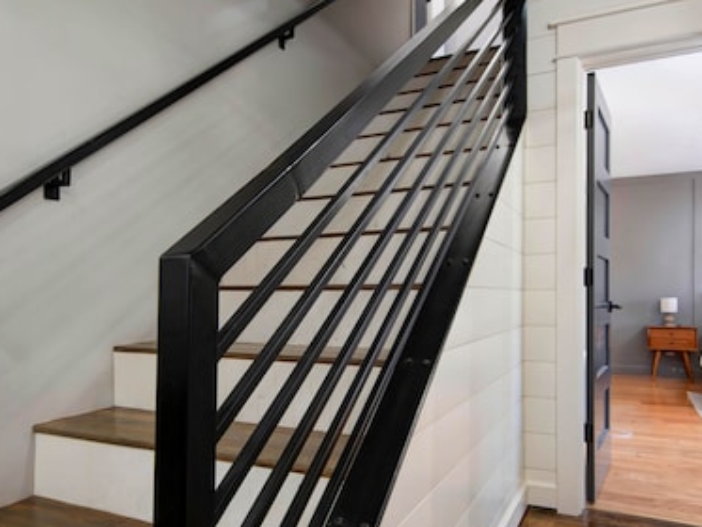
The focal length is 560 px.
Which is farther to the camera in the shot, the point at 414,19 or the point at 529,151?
the point at 414,19

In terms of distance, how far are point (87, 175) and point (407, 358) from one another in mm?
1226

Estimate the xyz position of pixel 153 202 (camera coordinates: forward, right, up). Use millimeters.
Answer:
(2116, -742, 222)

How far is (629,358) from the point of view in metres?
7.38

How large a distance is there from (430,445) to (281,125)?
6.73ft

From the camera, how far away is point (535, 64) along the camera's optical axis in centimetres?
279

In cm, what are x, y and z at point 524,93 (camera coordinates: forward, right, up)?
(277, 82, 80)

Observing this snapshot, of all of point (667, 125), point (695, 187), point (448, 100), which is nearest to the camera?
point (448, 100)

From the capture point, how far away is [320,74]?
3371mm

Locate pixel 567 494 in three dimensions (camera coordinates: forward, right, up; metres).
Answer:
(2.54, 1.00, -1.07)

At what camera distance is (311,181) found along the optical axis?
91cm

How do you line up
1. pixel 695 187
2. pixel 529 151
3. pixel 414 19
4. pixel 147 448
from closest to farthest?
pixel 147 448, pixel 529 151, pixel 414 19, pixel 695 187

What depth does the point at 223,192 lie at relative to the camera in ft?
8.15

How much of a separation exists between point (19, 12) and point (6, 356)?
3.28 feet

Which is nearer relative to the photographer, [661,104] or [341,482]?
[341,482]

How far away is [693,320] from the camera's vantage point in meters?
7.06

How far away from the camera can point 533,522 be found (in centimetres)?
245

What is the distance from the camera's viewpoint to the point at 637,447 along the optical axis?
3780 mm

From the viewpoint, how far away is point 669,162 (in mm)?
6911

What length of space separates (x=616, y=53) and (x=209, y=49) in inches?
70.6

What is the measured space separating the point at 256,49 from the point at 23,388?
5.81 feet

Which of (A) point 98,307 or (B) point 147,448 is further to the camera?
(A) point 98,307

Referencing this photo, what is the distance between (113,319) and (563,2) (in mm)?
2424
